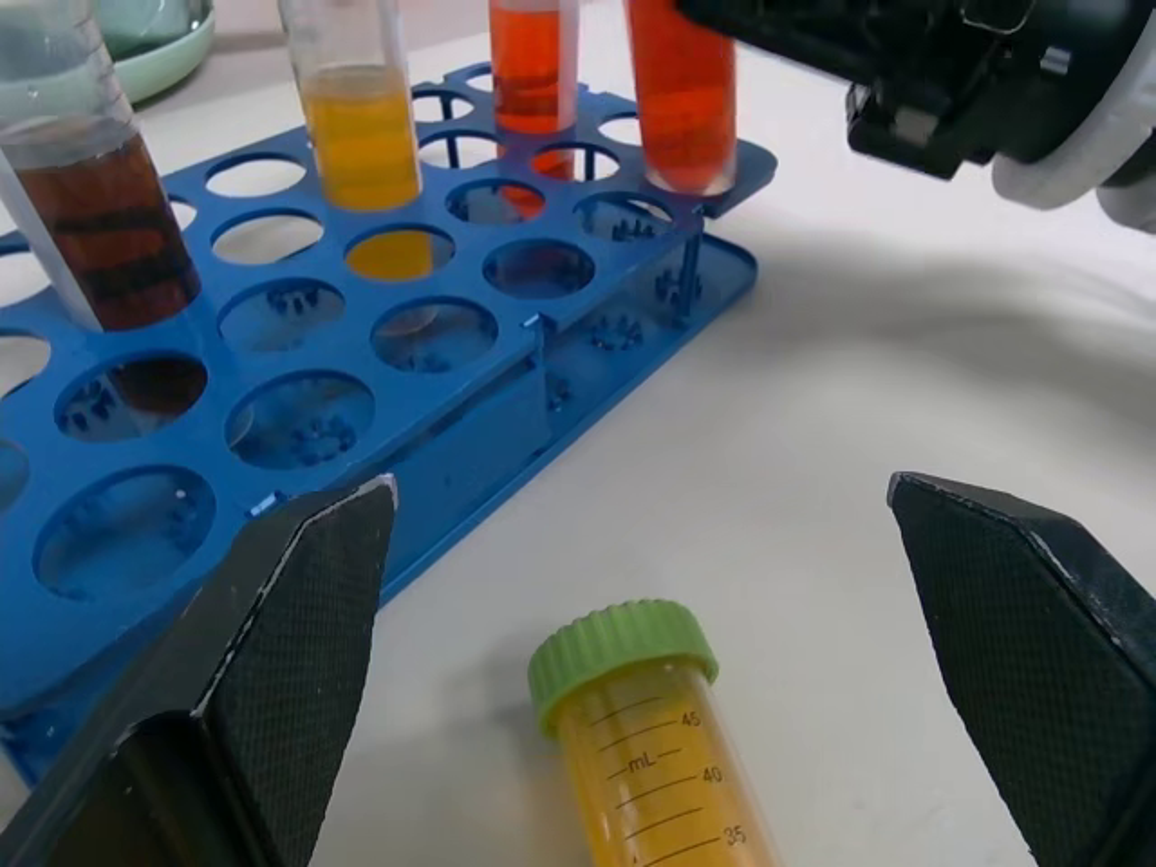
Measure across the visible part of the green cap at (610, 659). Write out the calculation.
Actual span ≈ 3.5 cm
Edges: (530, 687), (699, 630)
Apparent span = √((699 - 530)² + (687 - 630)²) = 178 px
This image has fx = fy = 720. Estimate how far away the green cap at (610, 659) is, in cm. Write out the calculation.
Depth = focal length · actual span / apparent span = 720 · 3.5 / 178 = 14.2 cm
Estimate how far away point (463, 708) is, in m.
0.150
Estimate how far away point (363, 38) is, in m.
0.179
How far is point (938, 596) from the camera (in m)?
0.090
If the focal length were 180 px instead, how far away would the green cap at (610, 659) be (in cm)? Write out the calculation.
Depth = focal length · actual span / apparent span = 180 · 3.5 / 178 = 3.5 cm
